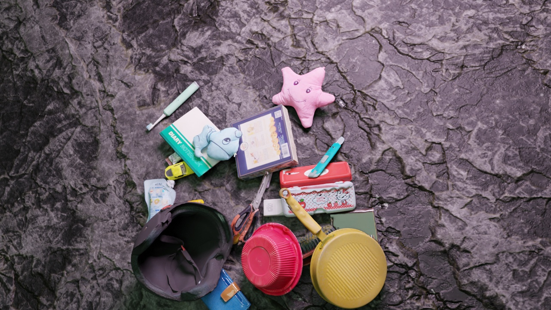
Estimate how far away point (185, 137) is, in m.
1.234
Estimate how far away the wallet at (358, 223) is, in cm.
107.3
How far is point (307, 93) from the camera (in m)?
1.152
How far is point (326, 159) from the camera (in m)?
1.109
